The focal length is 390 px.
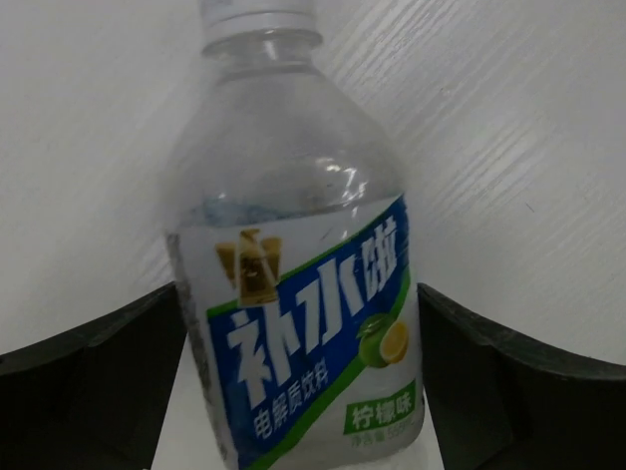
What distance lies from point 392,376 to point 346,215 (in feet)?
0.149

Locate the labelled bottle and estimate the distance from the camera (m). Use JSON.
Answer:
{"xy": [296, 326], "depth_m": 0.097}

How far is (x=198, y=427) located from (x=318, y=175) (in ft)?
0.406

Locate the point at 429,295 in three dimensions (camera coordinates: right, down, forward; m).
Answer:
(0.036, 0.019, 0.121)

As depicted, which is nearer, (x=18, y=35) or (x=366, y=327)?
(x=366, y=327)

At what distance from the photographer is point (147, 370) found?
106 millimetres

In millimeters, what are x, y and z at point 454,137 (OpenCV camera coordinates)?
(51, -36, 142)

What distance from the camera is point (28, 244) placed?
0.483 ft

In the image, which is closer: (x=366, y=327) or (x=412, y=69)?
(x=366, y=327)

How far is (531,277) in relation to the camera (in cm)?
15.7

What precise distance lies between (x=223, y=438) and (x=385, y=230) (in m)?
0.069

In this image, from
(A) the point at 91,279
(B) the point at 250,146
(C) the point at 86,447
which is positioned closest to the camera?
(C) the point at 86,447

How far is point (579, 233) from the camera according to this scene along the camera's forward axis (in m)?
0.153

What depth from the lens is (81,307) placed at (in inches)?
6.05

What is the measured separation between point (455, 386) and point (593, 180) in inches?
4.16

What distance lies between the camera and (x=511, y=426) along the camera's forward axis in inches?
2.74

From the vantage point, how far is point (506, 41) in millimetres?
135

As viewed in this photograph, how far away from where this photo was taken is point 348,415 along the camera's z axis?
0.100 meters
